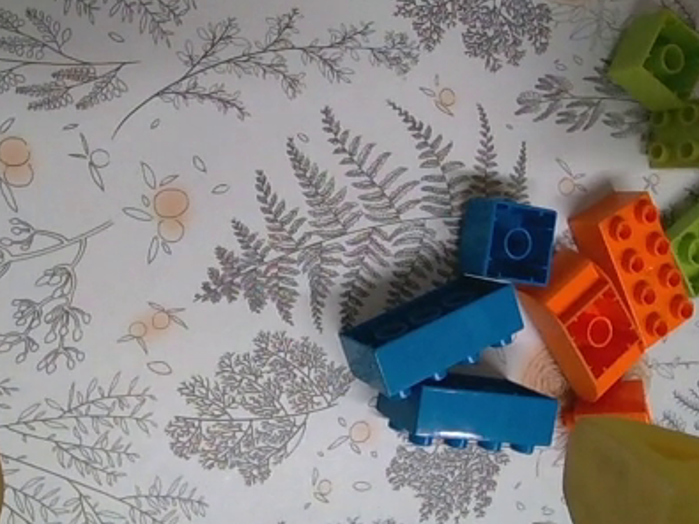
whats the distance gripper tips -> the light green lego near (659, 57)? 11.3 inches.
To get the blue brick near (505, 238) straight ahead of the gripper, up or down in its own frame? Down.
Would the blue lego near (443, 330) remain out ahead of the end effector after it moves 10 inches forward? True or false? False.
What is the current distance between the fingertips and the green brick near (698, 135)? 11.4 inches.
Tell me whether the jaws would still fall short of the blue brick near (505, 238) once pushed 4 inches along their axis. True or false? True.
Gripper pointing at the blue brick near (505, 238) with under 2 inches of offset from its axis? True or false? False.
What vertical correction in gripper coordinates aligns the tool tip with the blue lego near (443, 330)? 3.3 inches down.
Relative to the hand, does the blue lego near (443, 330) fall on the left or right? Right.
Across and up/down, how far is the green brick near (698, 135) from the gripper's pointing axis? 7.4 inches right, 1.4 inches down.
